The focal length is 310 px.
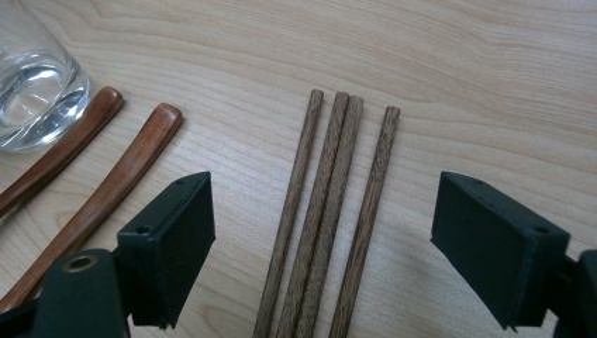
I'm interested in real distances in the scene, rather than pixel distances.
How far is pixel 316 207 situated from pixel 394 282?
4.2 cm

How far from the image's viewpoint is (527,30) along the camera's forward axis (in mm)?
162

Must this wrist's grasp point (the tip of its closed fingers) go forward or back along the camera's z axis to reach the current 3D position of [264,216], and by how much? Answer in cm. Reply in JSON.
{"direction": "forward", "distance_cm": 2.3}

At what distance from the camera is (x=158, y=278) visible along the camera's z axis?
64 mm

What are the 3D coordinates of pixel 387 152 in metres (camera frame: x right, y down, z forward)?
(0.040, -0.007, 0.135)

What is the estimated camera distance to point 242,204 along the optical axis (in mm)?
139

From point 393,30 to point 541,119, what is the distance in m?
0.087

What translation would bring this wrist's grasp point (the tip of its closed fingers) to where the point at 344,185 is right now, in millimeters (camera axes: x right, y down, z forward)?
(11, 0, 19)

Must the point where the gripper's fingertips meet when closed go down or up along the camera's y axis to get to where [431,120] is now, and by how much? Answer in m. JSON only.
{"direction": "up", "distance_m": 0.030}

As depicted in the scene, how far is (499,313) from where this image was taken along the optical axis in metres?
0.069

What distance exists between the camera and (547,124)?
13.8cm

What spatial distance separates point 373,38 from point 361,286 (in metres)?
0.132

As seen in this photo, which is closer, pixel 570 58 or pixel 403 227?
pixel 403 227

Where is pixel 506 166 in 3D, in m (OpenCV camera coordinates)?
(0.091, -0.001, 0.132)

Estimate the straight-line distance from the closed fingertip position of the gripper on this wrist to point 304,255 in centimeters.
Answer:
2.9

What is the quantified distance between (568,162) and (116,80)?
0.235 meters

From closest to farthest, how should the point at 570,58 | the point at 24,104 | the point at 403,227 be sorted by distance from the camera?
the point at 403,227 < the point at 570,58 < the point at 24,104

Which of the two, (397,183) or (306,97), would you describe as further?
(306,97)

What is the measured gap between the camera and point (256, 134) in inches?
6.06

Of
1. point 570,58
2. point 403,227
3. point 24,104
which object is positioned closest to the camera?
point 403,227

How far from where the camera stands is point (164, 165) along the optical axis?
0.501ft

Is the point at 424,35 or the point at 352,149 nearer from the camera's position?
the point at 352,149

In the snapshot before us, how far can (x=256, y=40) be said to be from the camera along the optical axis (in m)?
0.181

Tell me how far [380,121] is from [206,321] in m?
0.117

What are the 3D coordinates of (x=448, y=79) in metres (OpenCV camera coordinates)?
(0.077, -0.045, 0.154)

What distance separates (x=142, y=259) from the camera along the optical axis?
0.063 metres

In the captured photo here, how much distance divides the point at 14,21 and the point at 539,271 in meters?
0.217
